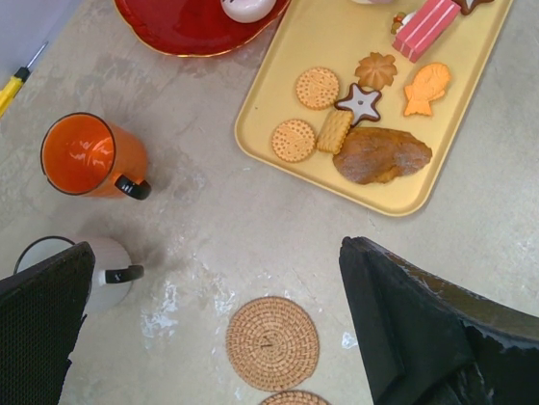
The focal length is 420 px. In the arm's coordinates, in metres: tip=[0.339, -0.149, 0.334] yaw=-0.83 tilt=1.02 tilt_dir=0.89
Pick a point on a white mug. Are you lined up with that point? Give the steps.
White mug: at (115, 272)
Going straight down, the gripper lands at: (304, 249)
Error right in the image ~ -0.176 m
Error up in the image ~ -0.023 m
Image right, in the arm's axes = (cos(yaw), sin(yaw)) = (cos(-0.83), sin(-0.83)) = (0.675, -0.738)
Image up, in the arm's axes = (-sin(yaw), cos(yaw)) = (0.738, 0.675)
Move = error right * image right + error up * image up = -0.176 * (0.675, -0.738) + (-0.023) * (0.738, 0.675) = (-0.136, 0.114) m
Goal = tip + move = (0.339, -0.149) + (-0.136, 0.114) = (0.203, -0.035) m
Length of the move = sqrt((-0.136)**2 + 0.114**2) = 0.177 m
Lined up (within 0.02 m)? 0.177 >= 0.02, so no
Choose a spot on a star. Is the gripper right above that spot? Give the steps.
Star: at (359, 101)
Going straight down, the gripper lands at: (304, 249)
Error right in the image ~ 0.063 m
Error up in the image ~ 0.158 m
Image right, in the arm's axes = (cos(yaw), sin(yaw)) = (cos(-0.83), sin(-0.83)) = (0.675, -0.738)
Image up, in the arm's axes = (-sin(yaw), cos(yaw)) = (0.738, 0.675)
Move = error right * image right + error up * image up = 0.063 * (0.675, -0.738) + 0.158 * (0.738, 0.675) = (0.159, 0.060) m
Goal = tip + move = (0.339, -0.149) + (0.159, 0.060) = (0.498, -0.089) m
Length of the move = sqrt(0.159**2 + 0.060**2) = 0.170 m
Lined up (within 0.02 m)? 0.170 >= 0.02, so no
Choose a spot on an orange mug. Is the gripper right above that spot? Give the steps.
Orange mug: at (92, 154)
Going straight down, the gripper lands at: (304, 249)
Error right in the image ~ -0.245 m
Error up in the image ~ 0.109 m
Image right, in the arm's axes = (cos(yaw), sin(yaw)) = (cos(-0.83), sin(-0.83)) = (0.675, -0.738)
Image up, in the arm's axes = (-sin(yaw), cos(yaw)) = (0.738, 0.675)
Move = error right * image right + error up * image up = -0.245 * (0.675, -0.738) + 0.109 * (0.738, 0.675) = (-0.085, 0.254) m
Goal = tip + move = (0.339, -0.149) + (-0.085, 0.254) = (0.254, 0.105) m
Length of the move = sqrt((-0.085)**2 + 0.254**2) = 0.268 m
Lined up (within 0.02 m)? 0.268 >= 0.02, so no
